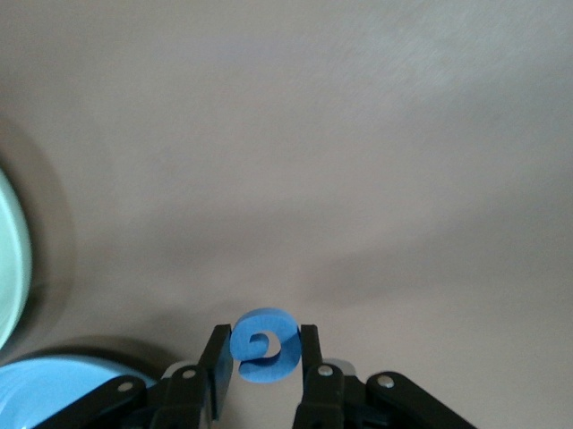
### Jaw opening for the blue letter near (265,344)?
approximately 2.9 cm

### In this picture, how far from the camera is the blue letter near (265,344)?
approximately 14.6 cm

